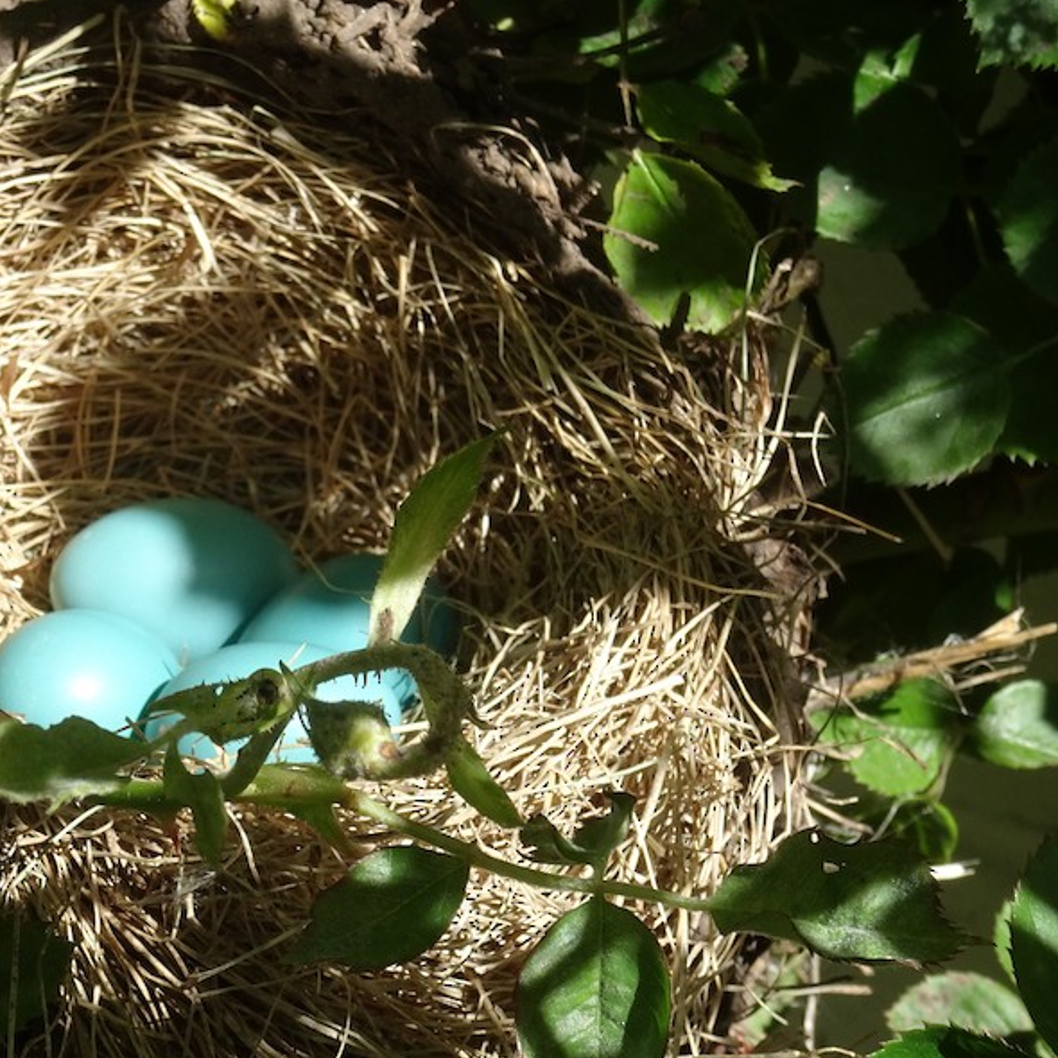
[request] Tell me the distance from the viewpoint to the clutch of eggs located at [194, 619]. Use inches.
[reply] 12.9 inches
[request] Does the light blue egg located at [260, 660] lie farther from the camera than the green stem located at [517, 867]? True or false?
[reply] true
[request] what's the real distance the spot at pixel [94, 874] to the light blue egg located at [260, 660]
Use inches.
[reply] 1.8 inches
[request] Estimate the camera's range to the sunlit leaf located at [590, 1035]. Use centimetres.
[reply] 22.6 centimetres
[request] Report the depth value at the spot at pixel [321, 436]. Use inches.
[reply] 13.7 inches
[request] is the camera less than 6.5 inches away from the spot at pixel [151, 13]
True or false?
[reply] false
